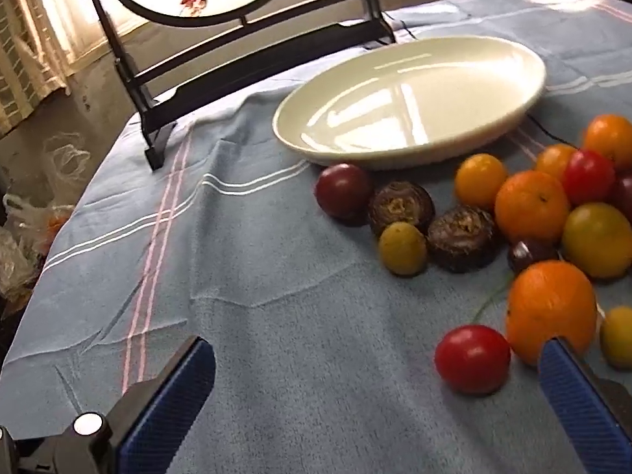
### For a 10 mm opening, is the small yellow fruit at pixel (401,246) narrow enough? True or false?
false

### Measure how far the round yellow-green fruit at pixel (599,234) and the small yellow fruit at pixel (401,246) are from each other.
Estimated: 104 mm.

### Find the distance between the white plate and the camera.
Looks like 366 mm.

